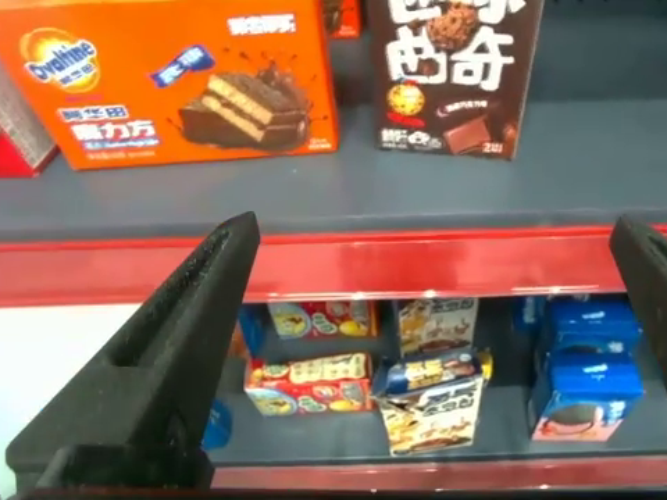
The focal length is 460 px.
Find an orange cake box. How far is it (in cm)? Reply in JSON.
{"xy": [163, 81], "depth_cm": 26.0}
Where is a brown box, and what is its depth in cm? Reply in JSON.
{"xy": [452, 49], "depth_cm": 24.9}
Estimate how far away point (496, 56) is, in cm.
24.8
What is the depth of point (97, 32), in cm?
24.0
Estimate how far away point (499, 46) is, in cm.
24.4
